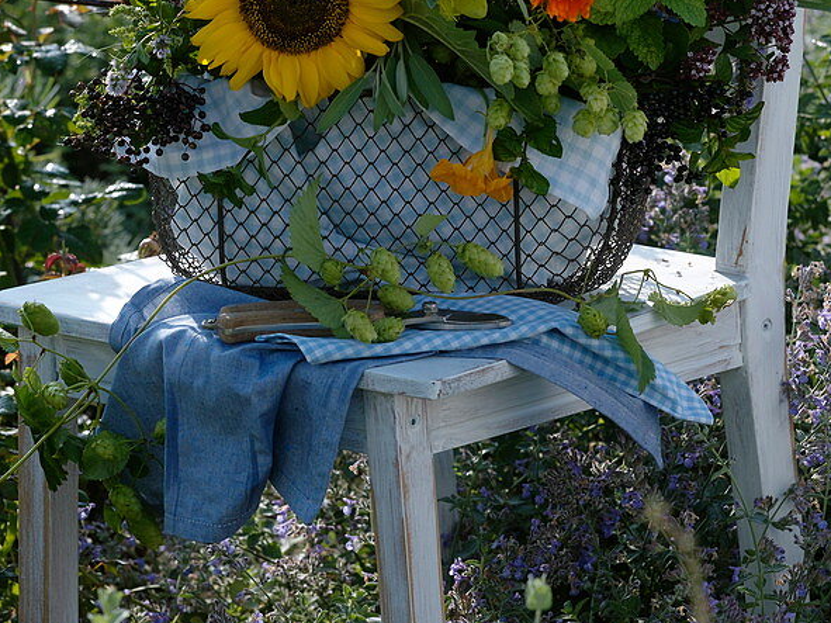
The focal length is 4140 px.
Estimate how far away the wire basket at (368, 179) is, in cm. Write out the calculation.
Edge pixels: (154, 191), (647, 191)
Actual size ~ 35.3 cm
Size in the image = 647 - 154 = 493 px
Depth = focal length * actual size / size in the image = 4140 * 35.3 / 493 = 296.4 cm
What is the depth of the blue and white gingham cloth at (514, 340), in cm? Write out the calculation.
Edge pixels: (256, 343), (709, 408)
Actual size ~ 32.3 cm
Size in the image = sqrt((709 - 256)**2 + (408 - 343)**2) = 458 px
Depth = focal length * actual size / size in the image = 4140 * 32.3 / 458 = 292.0 cm
